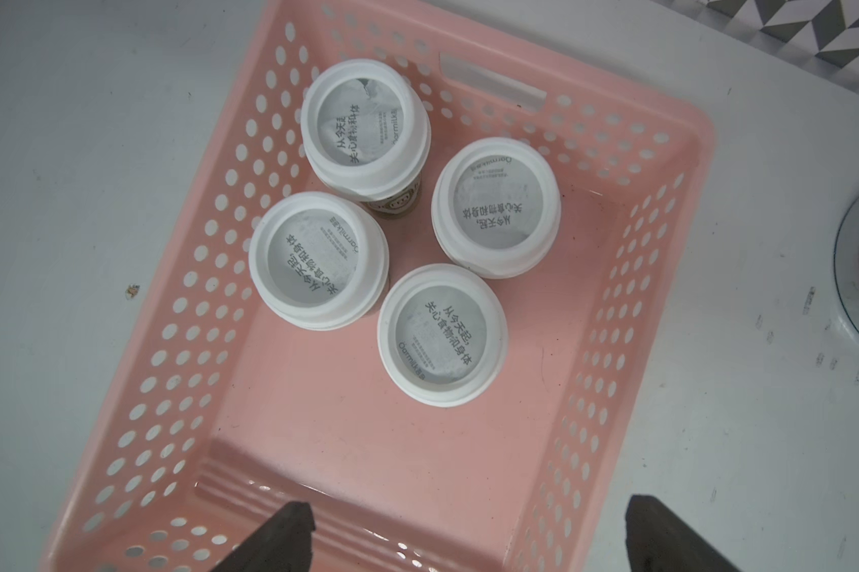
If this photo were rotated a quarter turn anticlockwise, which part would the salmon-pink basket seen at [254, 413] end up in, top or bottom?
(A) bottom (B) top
(A)
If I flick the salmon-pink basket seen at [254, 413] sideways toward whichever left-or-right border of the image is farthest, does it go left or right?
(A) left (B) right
(B)
